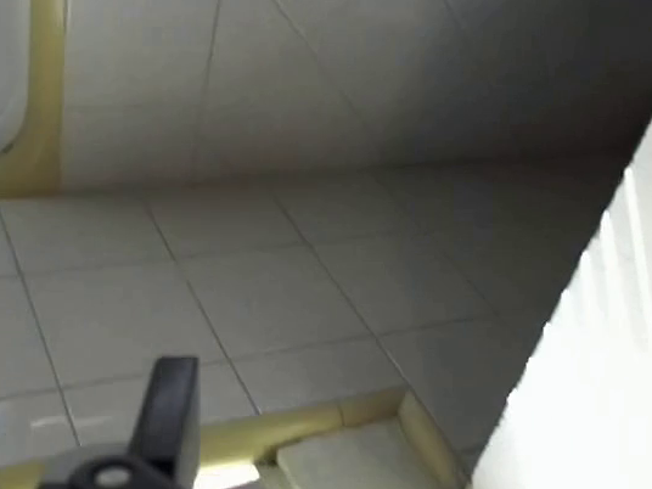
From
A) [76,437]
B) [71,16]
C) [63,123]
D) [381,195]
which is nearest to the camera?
[76,437]

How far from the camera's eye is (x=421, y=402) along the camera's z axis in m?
0.578

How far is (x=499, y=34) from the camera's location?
0.790 meters

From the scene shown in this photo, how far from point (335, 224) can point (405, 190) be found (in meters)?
0.101

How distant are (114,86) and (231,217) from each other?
134mm

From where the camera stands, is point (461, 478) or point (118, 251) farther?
point (118, 251)

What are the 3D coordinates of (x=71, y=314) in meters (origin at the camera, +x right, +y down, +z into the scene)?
(-0.167, 0.046, 0.571)

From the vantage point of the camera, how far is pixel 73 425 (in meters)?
0.496

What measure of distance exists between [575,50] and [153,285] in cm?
46.0

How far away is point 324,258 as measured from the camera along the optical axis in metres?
0.683

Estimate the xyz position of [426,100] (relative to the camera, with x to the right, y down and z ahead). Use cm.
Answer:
(8.6, -12.6, 79.9)

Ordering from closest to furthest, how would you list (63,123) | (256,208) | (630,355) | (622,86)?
(630,355) → (63,123) → (256,208) → (622,86)

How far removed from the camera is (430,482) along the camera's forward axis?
53.1 cm

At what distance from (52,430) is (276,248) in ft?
0.807

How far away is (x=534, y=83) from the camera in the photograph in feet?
2.772

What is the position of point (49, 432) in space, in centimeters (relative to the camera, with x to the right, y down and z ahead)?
(-15.6, 10.6, 48.9)

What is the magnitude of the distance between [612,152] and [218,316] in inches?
20.95

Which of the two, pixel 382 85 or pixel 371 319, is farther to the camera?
pixel 382 85

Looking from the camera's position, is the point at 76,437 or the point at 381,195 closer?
the point at 76,437

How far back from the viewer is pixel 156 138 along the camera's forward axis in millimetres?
695

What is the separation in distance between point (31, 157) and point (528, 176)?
0.461m

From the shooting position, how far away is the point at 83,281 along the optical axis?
601 millimetres

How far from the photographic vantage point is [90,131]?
66.5 cm
